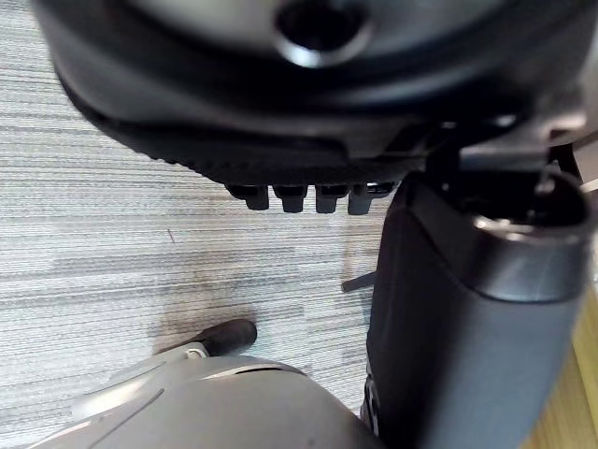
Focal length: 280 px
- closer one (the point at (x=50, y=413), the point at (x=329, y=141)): The point at (x=329, y=141).
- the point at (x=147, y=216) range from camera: 20 in.
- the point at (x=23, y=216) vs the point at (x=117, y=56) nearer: The point at (x=117, y=56).
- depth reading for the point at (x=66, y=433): 4 in.
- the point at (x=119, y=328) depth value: 19 in.
